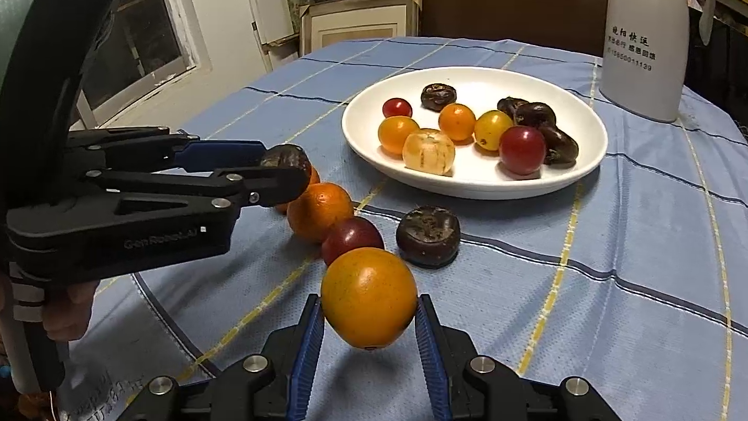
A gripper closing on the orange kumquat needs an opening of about 1.4 inches.
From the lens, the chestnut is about 6.9 inches away.
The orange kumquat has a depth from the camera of 4.0 inches.
